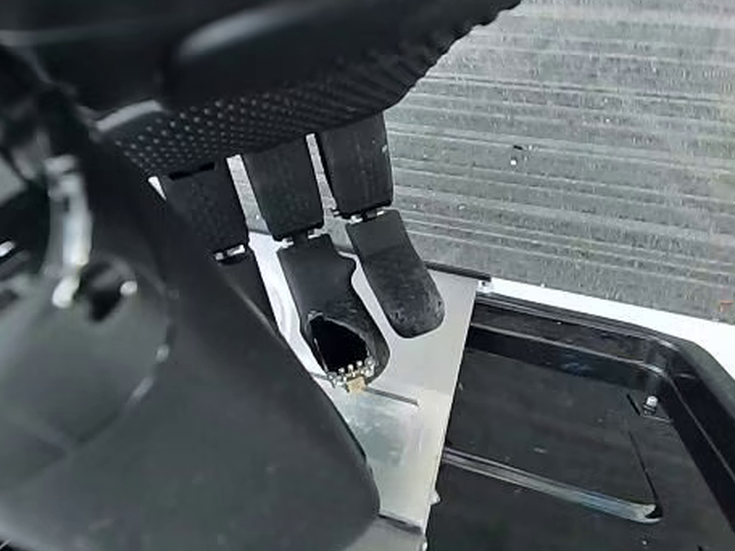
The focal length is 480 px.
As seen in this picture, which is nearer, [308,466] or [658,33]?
[308,466]

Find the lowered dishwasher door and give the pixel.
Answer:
(540, 445)

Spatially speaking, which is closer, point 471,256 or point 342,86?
point 342,86

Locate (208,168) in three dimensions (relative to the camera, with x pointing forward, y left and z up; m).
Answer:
(0.109, 0.037, 0.025)

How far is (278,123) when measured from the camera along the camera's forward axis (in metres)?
0.09

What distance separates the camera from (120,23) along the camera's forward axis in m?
0.05

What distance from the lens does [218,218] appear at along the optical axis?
119mm

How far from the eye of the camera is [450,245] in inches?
29.02

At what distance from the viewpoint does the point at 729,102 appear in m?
0.53

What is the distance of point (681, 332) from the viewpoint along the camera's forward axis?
520mm

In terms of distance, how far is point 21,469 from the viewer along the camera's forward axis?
4.7cm

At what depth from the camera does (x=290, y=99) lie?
79 millimetres

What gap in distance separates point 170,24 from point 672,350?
485 mm

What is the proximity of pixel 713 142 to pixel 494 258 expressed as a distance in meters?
0.28

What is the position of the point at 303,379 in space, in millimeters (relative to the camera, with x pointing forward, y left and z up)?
(76, 10, -16)

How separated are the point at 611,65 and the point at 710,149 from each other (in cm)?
14.4

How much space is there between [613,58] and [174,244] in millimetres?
655

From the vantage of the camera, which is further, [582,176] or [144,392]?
[582,176]
